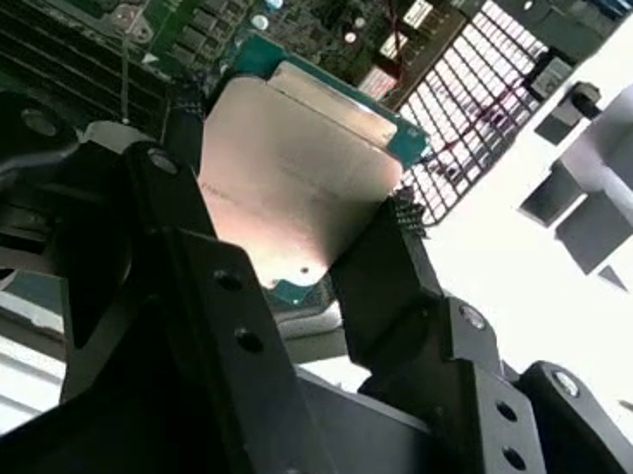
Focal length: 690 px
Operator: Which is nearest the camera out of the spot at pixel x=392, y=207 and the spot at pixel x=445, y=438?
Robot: the spot at pixel x=445, y=438
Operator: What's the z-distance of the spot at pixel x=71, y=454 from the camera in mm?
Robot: 62 mm
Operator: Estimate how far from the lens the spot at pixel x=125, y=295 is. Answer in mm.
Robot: 92 mm
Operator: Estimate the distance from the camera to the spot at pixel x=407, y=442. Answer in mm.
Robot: 89 mm
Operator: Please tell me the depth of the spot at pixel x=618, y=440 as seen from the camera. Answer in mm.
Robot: 106 mm
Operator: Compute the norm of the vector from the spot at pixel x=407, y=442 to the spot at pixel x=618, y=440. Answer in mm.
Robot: 37 mm
